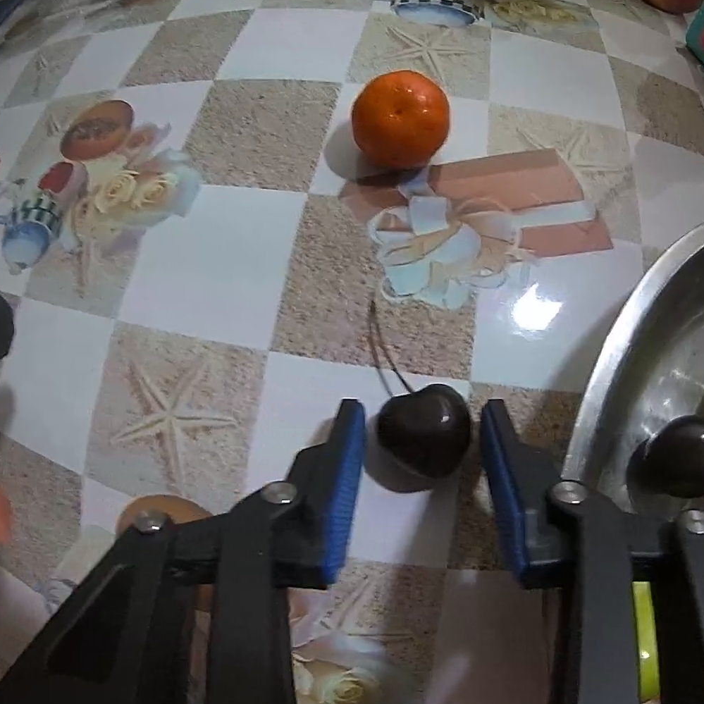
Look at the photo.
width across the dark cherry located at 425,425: 26 mm
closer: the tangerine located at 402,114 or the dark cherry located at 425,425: the dark cherry
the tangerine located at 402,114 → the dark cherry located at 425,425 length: 101 mm
